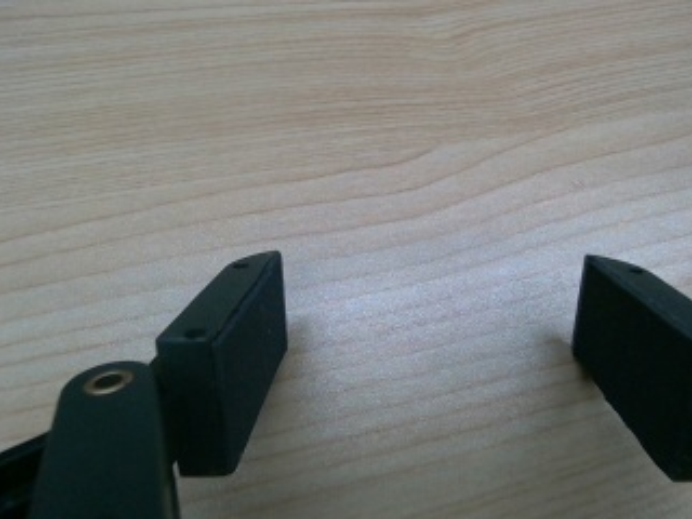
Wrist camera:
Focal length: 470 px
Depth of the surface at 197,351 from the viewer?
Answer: 0.065m
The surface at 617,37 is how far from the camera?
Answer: 0.153m
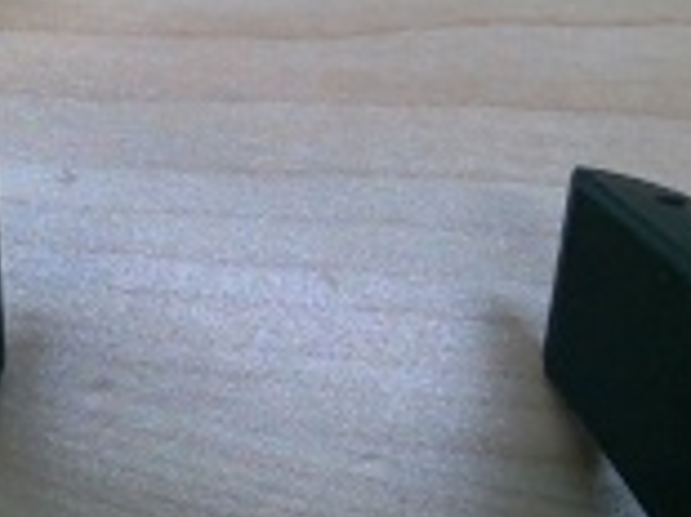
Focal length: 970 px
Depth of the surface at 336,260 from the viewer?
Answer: 0.114m
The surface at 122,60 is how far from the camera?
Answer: 0.122m
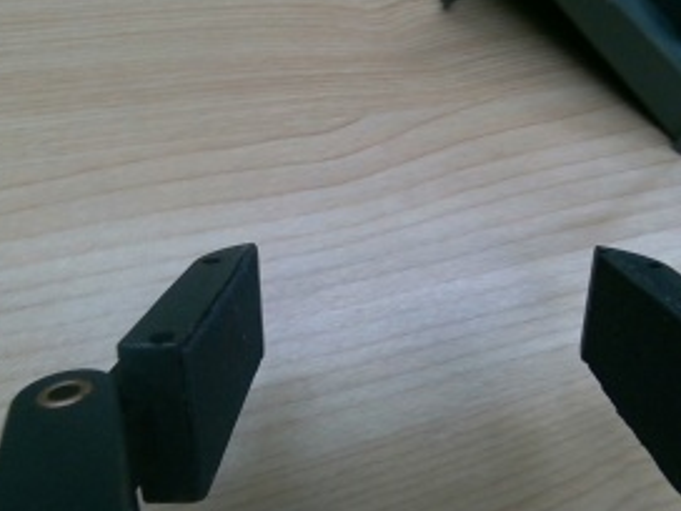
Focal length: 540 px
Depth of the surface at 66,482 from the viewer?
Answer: 0.053m
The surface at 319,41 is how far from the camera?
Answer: 0.174m
